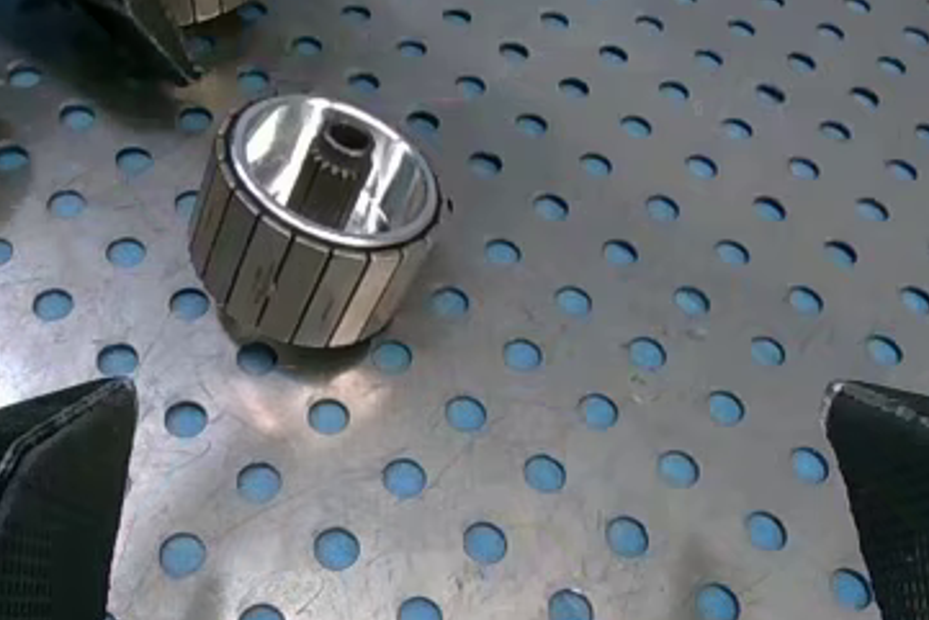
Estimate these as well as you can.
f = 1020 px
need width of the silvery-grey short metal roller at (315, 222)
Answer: 3 centimetres
